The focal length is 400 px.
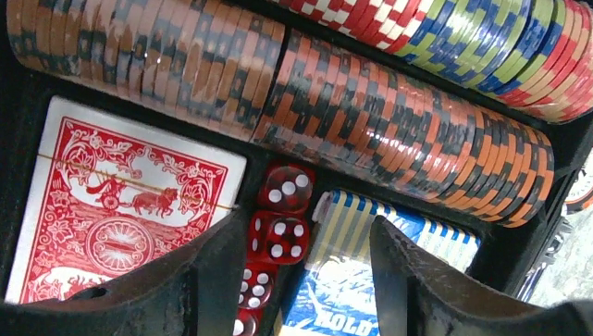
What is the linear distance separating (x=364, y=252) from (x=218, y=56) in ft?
0.291

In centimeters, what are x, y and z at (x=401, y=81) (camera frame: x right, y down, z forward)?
(3.3, -2.7, 12.5)

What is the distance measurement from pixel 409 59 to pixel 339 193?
0.053 metres

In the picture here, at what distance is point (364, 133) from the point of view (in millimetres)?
121

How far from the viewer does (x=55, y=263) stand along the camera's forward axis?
145 millimetres

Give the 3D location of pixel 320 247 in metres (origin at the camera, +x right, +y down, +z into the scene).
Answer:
(0.009, 0.030, 0.151)

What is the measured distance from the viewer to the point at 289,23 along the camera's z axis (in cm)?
13.3

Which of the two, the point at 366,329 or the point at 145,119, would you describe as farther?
the point at 366,329

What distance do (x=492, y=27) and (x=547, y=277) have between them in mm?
149

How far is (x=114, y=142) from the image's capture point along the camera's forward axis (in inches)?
5.36

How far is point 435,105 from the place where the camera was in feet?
0.412

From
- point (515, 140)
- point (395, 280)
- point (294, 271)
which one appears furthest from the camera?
point (294, 271)

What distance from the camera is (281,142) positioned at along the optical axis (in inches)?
4.94

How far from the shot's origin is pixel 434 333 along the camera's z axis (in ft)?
0.202

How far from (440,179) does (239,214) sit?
2.74 inches

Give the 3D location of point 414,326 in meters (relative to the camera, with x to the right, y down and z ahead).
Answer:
(0.023, 0.030, 0.075)

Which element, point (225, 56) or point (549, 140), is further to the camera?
point (549, 140)

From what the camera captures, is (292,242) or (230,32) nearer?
(230,32)

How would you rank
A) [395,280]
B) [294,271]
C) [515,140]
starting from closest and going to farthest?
[395,280] → [515,140] → [294,271]

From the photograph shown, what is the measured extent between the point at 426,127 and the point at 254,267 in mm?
80

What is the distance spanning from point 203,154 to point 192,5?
49mm

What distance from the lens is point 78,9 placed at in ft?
0.346

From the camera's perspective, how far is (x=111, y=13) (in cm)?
10.7
